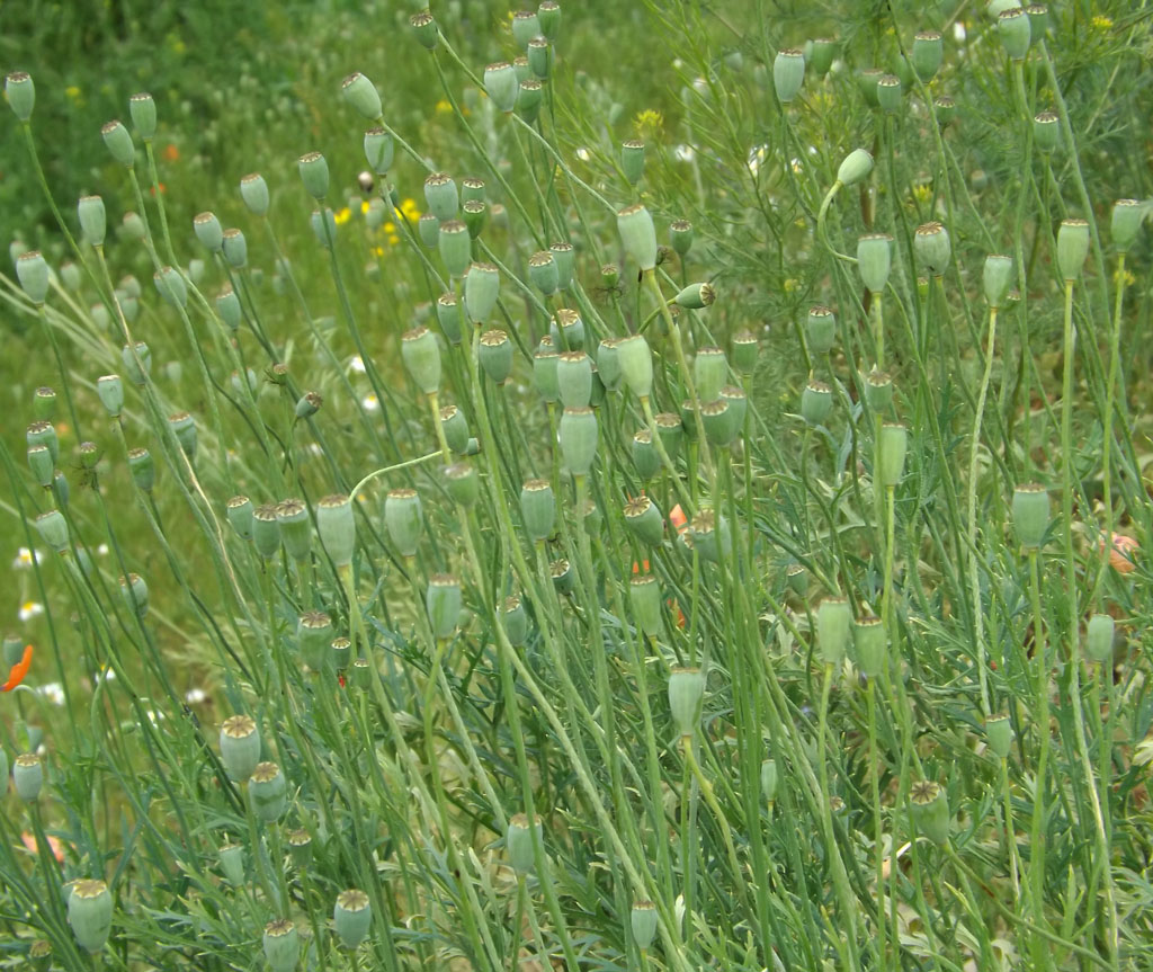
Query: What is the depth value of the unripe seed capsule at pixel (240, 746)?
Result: 56.2 cm
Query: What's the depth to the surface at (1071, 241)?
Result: 60.8 cm
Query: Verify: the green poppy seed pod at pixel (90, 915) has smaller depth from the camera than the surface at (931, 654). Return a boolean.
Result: true
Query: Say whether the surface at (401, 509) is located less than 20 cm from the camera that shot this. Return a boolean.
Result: false
